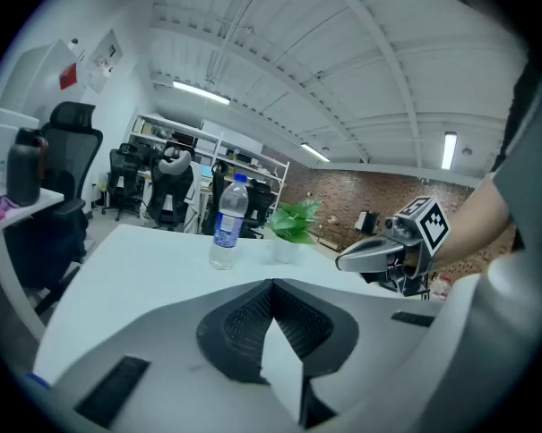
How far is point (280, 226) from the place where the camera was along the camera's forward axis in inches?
13.11

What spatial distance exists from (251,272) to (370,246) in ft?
0.938

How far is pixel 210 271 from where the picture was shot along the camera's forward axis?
298mm

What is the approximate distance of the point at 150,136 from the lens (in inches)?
76.56

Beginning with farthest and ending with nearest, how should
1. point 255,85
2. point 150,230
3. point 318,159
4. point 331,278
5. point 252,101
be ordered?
1. point 318,159
2. point 252,101
3. point 255,85
4. point 331,278
5. point 150,230

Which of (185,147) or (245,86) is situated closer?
(185,147)

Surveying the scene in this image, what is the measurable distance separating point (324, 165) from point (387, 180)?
2.301 m

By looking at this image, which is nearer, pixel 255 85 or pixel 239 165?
pixel 255 85

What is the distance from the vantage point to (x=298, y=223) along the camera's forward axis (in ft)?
1.466

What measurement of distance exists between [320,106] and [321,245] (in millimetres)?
3249

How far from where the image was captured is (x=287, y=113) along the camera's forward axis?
2.693 meters

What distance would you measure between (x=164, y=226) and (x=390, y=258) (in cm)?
168.9

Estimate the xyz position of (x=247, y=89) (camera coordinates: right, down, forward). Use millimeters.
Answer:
(-470, -2605, 2077)

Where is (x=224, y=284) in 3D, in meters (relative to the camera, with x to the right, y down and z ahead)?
(-0.101, 0.151, 0.272)

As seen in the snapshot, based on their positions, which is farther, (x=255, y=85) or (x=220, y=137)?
(x=220, y=137)

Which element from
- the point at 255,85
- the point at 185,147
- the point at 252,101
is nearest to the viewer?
the point at 185,147

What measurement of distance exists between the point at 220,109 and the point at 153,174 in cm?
292.4

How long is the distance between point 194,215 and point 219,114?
321.0 cm

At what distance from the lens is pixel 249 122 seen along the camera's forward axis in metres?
3.258

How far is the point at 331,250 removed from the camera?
3.299 meters

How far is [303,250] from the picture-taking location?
0.646 meters

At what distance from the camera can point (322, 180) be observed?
15.529 ft

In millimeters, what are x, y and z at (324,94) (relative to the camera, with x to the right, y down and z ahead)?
(970, -2152, 1774)
